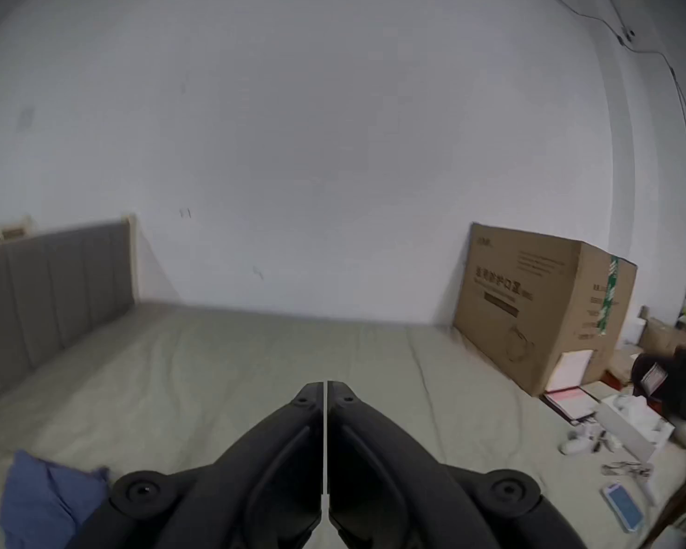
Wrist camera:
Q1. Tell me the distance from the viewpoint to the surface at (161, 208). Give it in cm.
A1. About 91.7 centimeters from the camera.

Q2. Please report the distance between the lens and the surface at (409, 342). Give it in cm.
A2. Its depth is about 98.1 centimeters.

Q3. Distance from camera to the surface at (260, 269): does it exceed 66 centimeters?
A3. yes

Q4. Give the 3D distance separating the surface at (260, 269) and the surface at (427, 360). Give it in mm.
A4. I get 730 millimeters.

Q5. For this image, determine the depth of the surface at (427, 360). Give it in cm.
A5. Maybe 85.4 centimeters.

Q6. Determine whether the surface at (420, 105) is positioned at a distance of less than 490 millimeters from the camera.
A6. no

